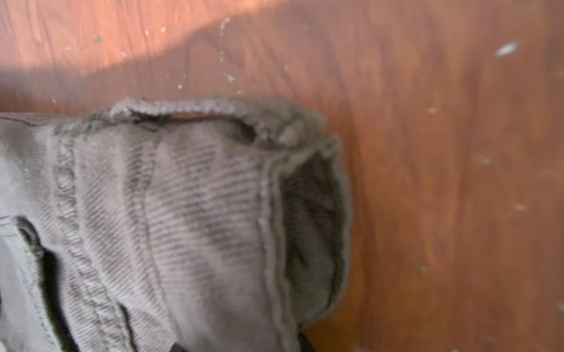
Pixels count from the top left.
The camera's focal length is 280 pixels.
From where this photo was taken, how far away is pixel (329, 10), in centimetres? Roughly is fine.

7cm

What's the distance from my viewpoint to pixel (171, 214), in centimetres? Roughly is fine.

7cm

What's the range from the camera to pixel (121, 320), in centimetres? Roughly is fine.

11cm

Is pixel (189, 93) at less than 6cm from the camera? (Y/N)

N

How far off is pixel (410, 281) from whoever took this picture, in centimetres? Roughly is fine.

7cm

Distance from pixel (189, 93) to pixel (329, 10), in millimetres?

48mm

